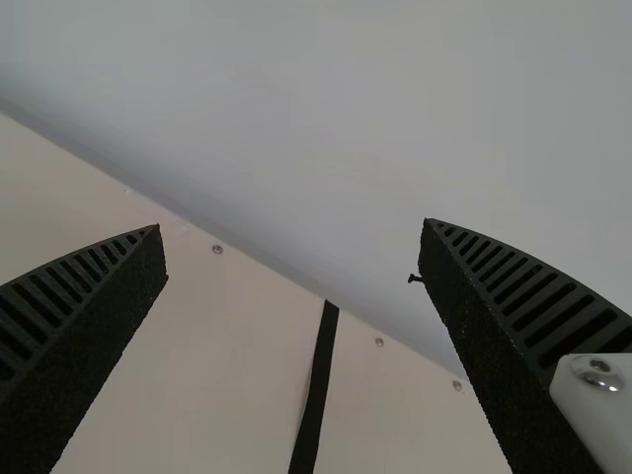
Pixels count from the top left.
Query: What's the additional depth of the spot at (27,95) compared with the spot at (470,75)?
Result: 0.084 meters
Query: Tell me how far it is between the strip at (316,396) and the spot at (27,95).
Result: 0.520 meters
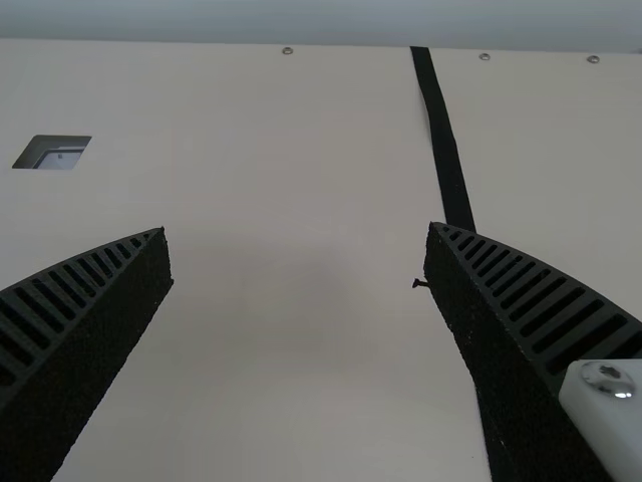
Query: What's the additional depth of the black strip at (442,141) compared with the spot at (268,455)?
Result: 0.168 meters
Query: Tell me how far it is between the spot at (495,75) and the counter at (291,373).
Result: 0.427 meters
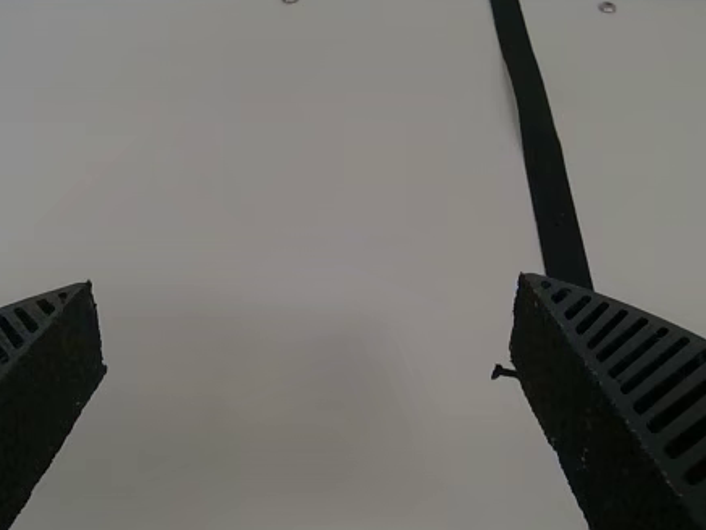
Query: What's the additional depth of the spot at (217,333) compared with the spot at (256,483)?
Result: 0.049 meters
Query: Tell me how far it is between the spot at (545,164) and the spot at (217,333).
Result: 0.227 meters
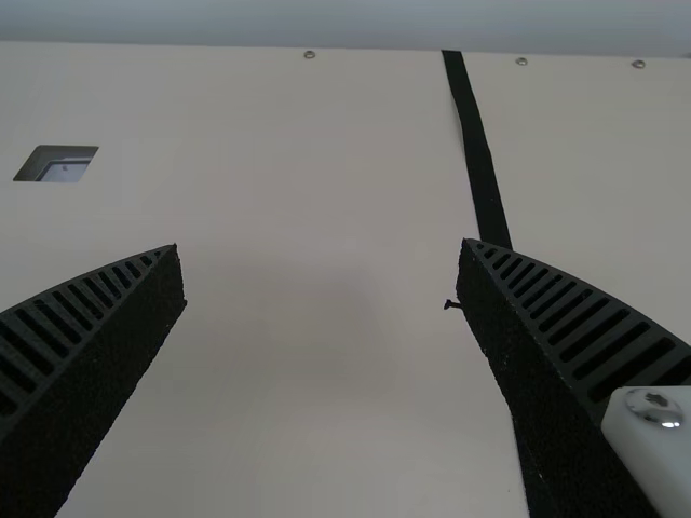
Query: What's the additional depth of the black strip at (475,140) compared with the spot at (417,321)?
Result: 0.116 meters
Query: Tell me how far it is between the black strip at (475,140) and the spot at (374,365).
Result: 0.254 meters
